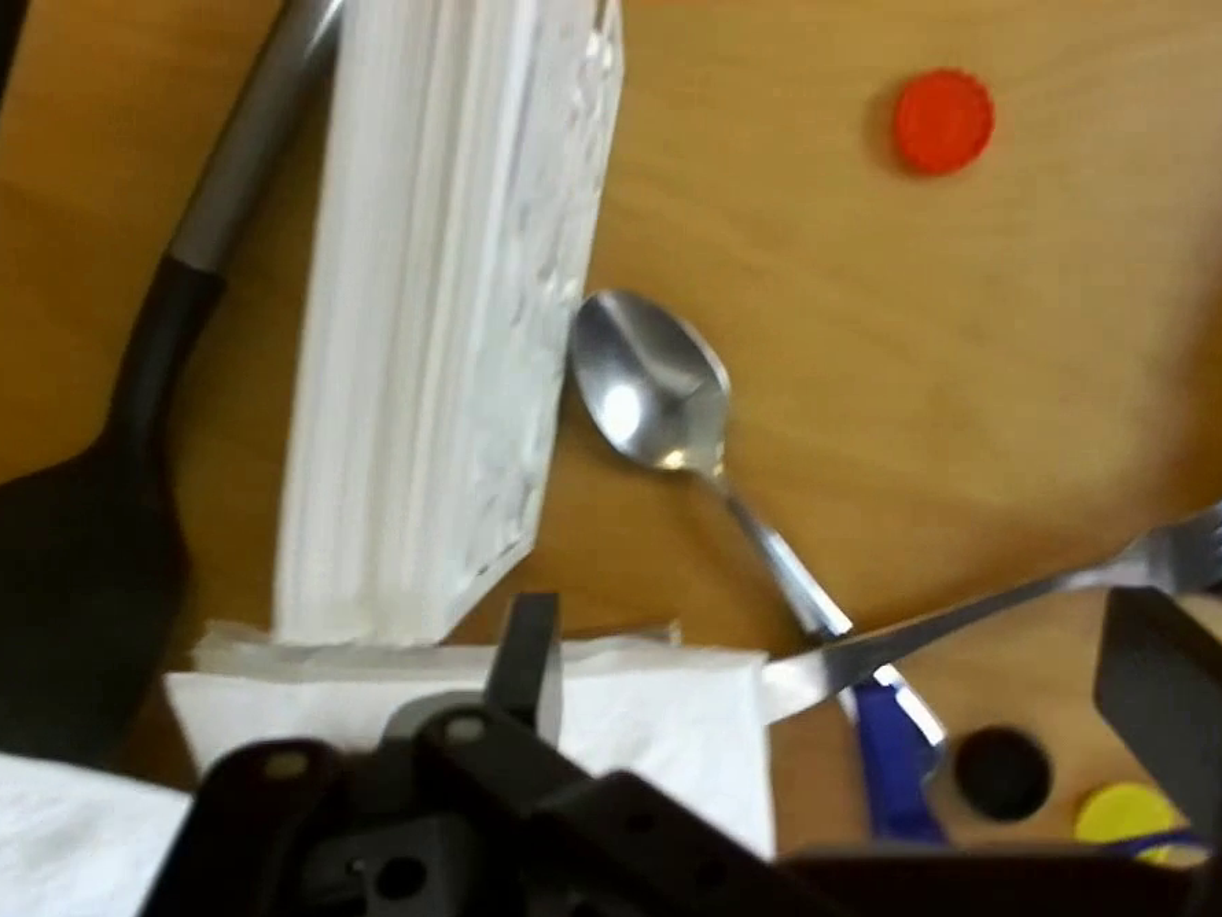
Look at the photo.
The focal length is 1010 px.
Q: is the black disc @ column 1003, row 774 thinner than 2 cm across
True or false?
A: False
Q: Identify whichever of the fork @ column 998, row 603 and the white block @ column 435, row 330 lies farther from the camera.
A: The fork is further away.
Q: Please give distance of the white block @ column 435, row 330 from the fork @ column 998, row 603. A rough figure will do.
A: approx 23 cm
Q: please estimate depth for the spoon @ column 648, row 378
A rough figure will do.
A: About 32 cm.
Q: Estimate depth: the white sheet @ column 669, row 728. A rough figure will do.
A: Depth: 26 cm.
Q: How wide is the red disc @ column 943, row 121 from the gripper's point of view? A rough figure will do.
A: It measures about 3 cm.
